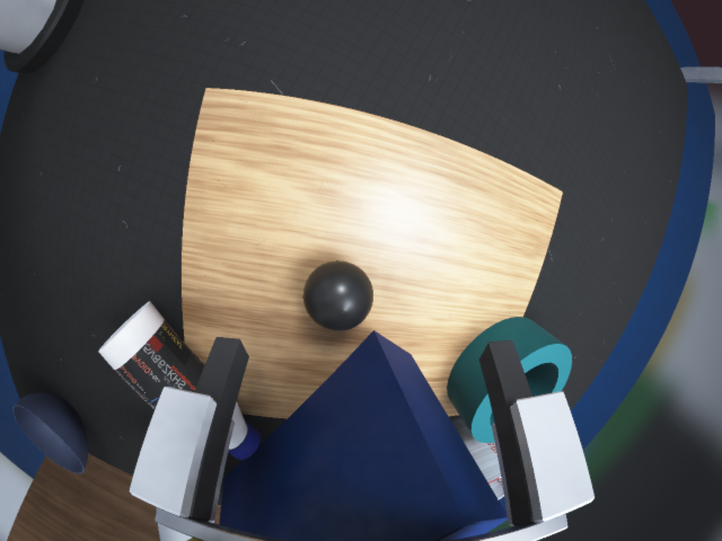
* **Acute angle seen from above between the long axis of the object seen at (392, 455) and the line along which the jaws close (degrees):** 49°
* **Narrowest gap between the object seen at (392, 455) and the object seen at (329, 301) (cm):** 2.6cm
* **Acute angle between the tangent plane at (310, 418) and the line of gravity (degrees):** 0°
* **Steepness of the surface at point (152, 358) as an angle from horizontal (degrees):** 47°
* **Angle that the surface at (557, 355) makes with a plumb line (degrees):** 90°
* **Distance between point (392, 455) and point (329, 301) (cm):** 8.2cm
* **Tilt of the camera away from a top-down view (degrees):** 22°
